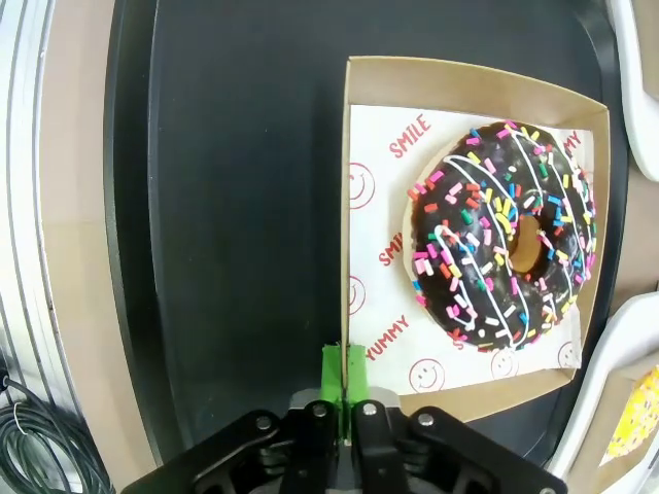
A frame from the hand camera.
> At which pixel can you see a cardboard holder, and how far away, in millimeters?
(355, 77), 113 millimetres
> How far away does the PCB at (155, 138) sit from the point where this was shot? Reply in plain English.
I can't find the PCB in this picture.
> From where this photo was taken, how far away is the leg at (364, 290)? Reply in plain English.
This image doesn't seem to have a leg in it.
